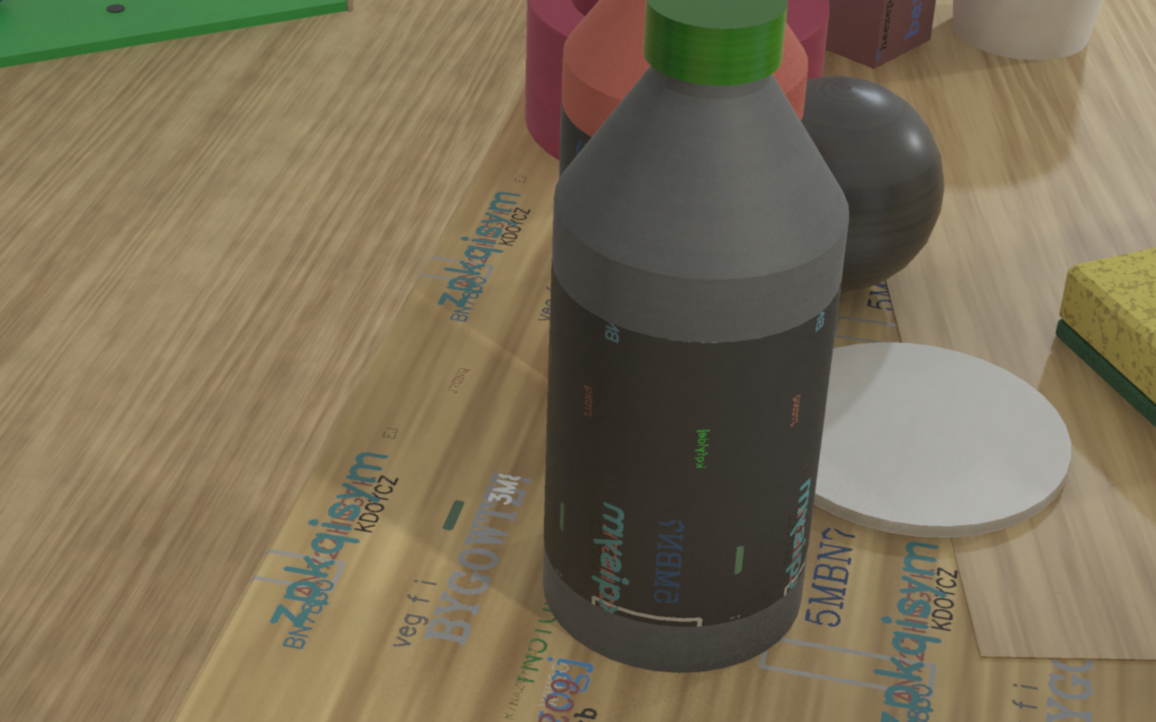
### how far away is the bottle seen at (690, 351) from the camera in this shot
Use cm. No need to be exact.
44

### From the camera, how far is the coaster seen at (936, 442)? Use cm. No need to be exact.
57

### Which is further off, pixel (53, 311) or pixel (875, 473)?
pixel (53, 311)

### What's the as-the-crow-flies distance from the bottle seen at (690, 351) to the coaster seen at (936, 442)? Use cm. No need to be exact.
15

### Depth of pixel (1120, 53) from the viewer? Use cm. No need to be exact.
79

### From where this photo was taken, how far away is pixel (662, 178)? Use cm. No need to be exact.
43

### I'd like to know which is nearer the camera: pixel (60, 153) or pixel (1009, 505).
pixel (1009, 505)

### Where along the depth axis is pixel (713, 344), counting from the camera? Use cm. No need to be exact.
44

